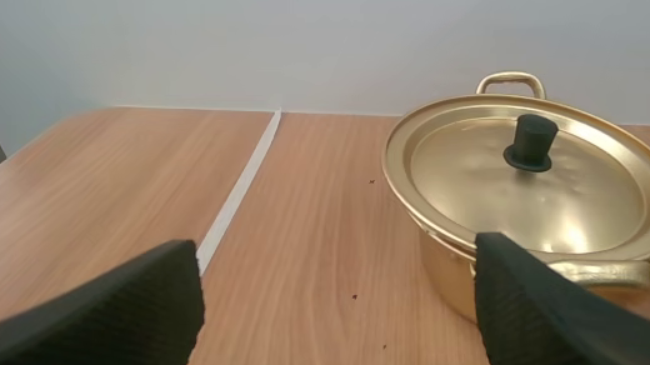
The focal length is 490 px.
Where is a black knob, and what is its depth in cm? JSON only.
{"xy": [529, 153], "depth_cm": 27.4}
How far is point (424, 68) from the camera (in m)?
0.468
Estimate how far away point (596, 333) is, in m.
0.068
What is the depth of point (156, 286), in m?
0.099
